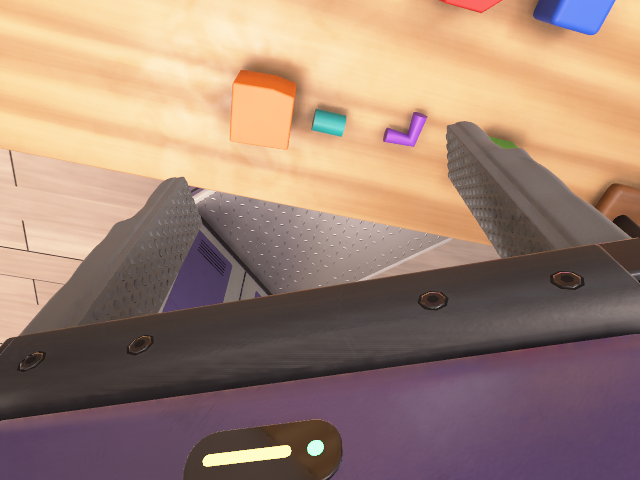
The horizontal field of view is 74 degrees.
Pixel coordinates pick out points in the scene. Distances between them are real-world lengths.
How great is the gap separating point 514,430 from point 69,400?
6.3cm

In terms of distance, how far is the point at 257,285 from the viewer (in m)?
1.28

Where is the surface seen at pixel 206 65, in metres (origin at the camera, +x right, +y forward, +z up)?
(-0.098, 0.369, 0.151)

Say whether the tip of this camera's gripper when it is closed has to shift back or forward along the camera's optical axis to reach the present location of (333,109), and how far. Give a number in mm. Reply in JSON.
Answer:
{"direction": "forward", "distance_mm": 208}

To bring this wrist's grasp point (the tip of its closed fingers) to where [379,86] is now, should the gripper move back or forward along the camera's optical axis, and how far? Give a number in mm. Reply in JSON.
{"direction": "forward", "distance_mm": 197}

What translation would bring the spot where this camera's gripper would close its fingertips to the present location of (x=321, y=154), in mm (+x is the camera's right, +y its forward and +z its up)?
(3, 233, 57)

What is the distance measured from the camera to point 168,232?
0.523ft

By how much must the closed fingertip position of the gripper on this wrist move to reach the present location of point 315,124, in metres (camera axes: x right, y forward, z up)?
(-0.003, 0.196, 0.076)

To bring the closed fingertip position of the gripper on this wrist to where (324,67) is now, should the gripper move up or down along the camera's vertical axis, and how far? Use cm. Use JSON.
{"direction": "up", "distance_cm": 12.3}

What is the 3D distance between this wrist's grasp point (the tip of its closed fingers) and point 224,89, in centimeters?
24.0

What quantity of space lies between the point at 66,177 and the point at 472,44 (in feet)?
4.40

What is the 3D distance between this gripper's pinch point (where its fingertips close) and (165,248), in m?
0.07

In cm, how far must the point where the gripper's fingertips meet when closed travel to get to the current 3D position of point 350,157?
24.4

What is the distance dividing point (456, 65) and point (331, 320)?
364 mm

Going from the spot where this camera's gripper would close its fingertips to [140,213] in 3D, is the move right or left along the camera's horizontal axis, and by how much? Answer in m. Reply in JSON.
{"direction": "left", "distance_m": 0.064}

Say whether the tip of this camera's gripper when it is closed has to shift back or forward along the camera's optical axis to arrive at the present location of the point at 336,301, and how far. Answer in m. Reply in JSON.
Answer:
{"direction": "back", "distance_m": 0.110}

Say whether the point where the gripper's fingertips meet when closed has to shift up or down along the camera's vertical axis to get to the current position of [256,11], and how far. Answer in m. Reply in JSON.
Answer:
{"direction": "up", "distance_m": 0.158}

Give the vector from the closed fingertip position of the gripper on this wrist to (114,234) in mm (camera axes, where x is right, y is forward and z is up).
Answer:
(-68, -40, -25)

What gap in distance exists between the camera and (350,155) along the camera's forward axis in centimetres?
41.8

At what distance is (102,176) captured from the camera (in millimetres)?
1334
